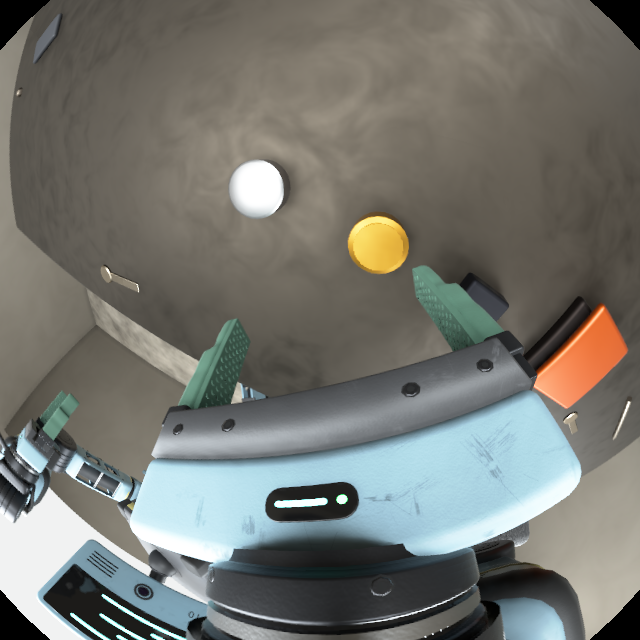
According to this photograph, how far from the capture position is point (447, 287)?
0.359 feet

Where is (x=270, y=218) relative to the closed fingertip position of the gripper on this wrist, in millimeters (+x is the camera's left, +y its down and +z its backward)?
(52, -91, -78)

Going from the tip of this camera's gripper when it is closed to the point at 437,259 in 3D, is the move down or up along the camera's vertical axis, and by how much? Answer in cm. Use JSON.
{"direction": "up", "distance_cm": 4.9}

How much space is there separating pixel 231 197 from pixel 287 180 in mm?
54

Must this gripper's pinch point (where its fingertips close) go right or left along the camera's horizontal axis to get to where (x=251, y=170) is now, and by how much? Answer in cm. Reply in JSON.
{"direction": "left", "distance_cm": 6.3}

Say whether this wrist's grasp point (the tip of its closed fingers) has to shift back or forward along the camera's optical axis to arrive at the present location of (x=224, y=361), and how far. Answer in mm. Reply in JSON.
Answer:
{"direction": "back", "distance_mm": 28}

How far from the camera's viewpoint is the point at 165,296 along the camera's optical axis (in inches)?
12.98

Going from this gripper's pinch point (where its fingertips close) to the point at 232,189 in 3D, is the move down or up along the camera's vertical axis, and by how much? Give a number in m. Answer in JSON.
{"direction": "up", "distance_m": 0.111}

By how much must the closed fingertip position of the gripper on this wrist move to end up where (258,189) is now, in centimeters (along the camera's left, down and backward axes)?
(5.7, -10.6, -4.3)

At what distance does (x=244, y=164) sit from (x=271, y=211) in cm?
5.1

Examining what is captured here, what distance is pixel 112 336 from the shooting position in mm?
2012

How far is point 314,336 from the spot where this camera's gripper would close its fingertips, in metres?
0.157

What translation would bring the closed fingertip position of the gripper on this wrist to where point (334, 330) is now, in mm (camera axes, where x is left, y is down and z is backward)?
(-13, 20, -142)

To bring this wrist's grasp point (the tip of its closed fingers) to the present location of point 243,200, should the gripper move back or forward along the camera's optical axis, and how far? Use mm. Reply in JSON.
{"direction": "forward", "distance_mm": 52}

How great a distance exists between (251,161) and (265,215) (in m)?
0.052

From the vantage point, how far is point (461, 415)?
47 millimetres

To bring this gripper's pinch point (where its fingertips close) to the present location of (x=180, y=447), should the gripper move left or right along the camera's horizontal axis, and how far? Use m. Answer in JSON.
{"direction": "left", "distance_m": 0.045}

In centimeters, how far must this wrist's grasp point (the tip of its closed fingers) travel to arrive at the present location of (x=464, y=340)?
8.6

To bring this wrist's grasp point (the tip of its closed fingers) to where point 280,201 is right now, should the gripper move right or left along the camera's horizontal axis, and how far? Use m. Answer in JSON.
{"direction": "left", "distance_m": 0.038}

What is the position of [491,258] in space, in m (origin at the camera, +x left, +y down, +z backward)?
(-0.166, -0.059, -0.199)
